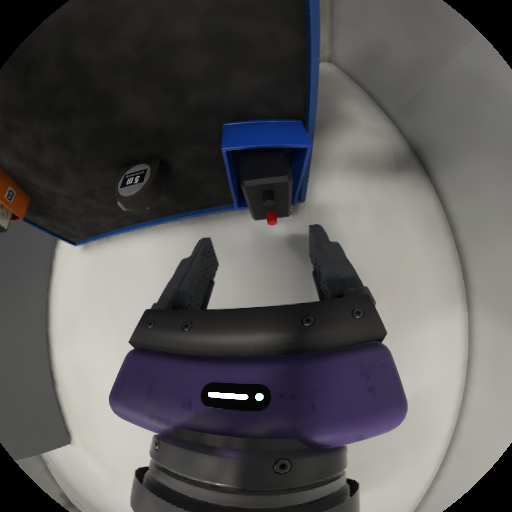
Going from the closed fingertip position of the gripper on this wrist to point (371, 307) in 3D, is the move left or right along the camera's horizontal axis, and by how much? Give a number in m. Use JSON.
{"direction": "right", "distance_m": 0.037}

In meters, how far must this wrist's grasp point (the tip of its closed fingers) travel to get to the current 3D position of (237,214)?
0.240

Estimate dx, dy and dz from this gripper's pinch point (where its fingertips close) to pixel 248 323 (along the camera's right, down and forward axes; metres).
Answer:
(-0.007, 0.031, -0.091)

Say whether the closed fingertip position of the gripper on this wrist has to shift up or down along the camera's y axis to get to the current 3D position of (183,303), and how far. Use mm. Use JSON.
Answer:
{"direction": "down", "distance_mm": 33}

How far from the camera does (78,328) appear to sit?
1.182ft

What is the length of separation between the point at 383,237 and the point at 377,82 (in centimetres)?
61.7

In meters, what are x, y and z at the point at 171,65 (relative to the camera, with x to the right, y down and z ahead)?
(-0.077, -0.173, 0.099)

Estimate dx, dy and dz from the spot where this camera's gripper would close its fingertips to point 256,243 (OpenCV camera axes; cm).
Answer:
(-0.3, -1.5, 20.0)

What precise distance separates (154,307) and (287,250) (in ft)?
0.917

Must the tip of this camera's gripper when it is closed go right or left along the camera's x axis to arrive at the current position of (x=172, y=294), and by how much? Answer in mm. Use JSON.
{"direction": "left", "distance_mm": 49}

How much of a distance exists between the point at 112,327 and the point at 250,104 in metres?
0.512

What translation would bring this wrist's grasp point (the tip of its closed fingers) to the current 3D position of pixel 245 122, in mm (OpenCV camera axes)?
(-16, -141, 24)

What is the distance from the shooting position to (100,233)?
1.279ft

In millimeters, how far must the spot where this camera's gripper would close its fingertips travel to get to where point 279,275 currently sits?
186

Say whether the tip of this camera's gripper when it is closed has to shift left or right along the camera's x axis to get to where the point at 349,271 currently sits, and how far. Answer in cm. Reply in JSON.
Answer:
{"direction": "right", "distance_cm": 4.3}

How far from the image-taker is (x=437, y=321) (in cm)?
25.1

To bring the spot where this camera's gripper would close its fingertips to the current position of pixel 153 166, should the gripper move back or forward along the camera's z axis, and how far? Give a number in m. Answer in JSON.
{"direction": "forward", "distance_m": 0.053}

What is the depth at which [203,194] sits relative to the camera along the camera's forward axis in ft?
1.023

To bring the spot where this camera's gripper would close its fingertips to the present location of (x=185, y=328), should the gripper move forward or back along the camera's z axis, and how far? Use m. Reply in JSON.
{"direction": "back", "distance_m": 0.090}

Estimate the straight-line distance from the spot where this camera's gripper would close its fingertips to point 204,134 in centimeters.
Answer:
15.7
